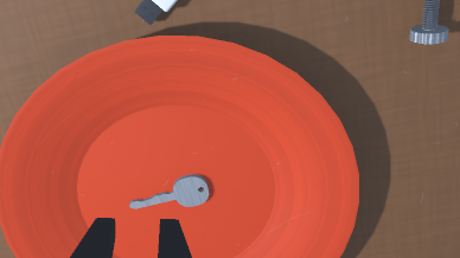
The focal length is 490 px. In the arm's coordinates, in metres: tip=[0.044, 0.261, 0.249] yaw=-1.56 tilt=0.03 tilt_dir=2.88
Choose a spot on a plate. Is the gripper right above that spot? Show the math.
Plate: at (163, 136)
Spot straight below the gripper: (158, 63)
Error right in the image ≈ 0.002 m
Error up in the image ≈ -0.053 m
Image right, in the arm's axes = (cos(yaw), sin(yaw)) = (cos(-1.56), sin(-1.56)) = (0.011, -1.000)
Image up, in the arm's axes = (-sin(yaw), cos(yaw)) = (1.000, 0.011)
Move = error right × image right + error up × image up = 0.002 × (0.011, -1.000) + (-0.053) × (1.000, 0.011) = (-0.053, -0.003) m
New position = tip + move = (0.044, 0.261) + (-0.053, -0.003) = (-0.009, 0.258) m
Length of the move = √((-0.053)² + (-0.003)²) = 0.053 m
Lined up (within 0.02 m)? 0.053 ≥ 0.02, so no
